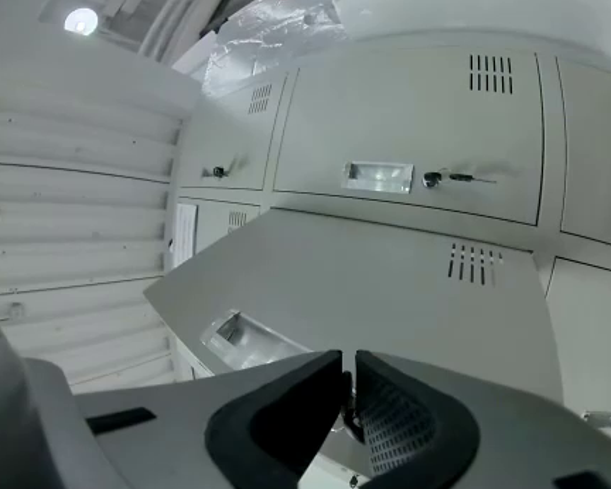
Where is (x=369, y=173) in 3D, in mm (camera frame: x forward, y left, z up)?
(290, -90, 104)

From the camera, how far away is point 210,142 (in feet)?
1.855

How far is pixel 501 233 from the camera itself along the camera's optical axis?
0.186 metres

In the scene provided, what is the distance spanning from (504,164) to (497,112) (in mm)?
75

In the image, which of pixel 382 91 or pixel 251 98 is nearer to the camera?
pixel 382 91

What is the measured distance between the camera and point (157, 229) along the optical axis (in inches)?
61.84

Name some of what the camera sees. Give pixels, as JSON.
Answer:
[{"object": "thin slit", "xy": [350, 382]}]

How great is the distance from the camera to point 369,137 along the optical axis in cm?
28.9

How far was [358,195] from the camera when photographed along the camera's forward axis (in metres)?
0.301

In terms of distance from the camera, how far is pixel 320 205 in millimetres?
342

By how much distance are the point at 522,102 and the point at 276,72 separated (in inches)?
18.67

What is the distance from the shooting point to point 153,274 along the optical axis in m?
1.607

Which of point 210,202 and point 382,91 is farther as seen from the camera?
point 210,202

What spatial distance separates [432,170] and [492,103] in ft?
0.420

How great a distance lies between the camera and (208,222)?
1.820 ft

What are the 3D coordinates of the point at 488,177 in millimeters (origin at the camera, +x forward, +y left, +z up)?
(193, -217, 85)

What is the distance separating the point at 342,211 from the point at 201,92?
720 millimetres

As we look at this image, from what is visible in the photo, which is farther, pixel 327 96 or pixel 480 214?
pixel 327 96
